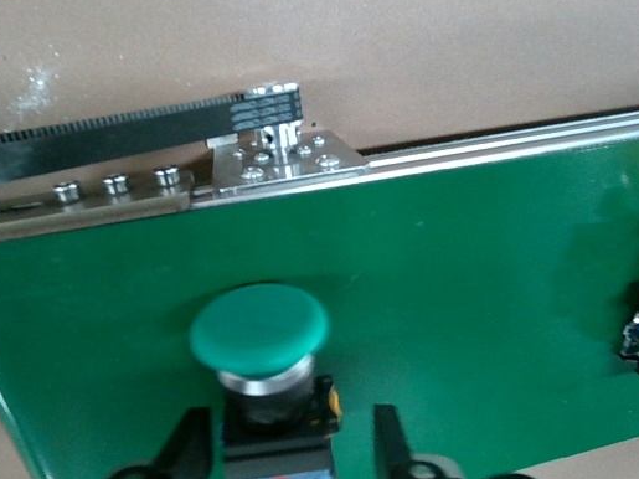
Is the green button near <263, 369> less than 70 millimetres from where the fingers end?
Yes.
